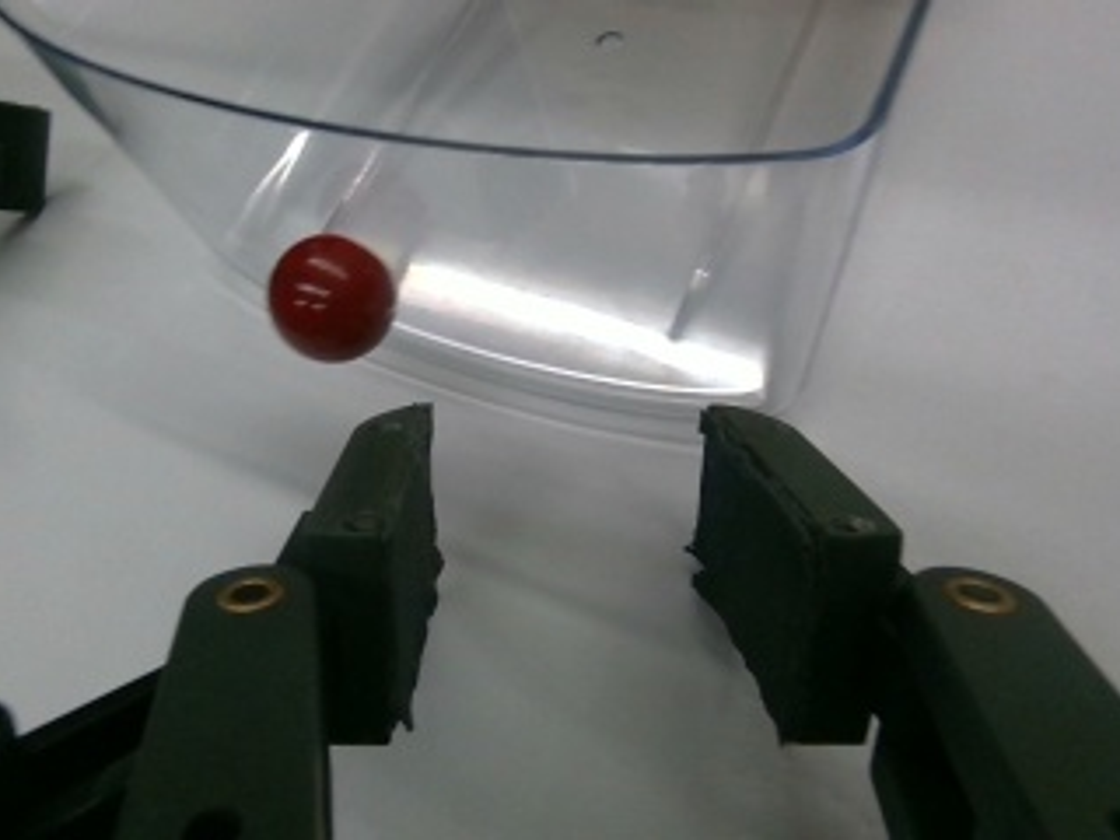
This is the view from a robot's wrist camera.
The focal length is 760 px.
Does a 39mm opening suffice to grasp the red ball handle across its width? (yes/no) Yes.
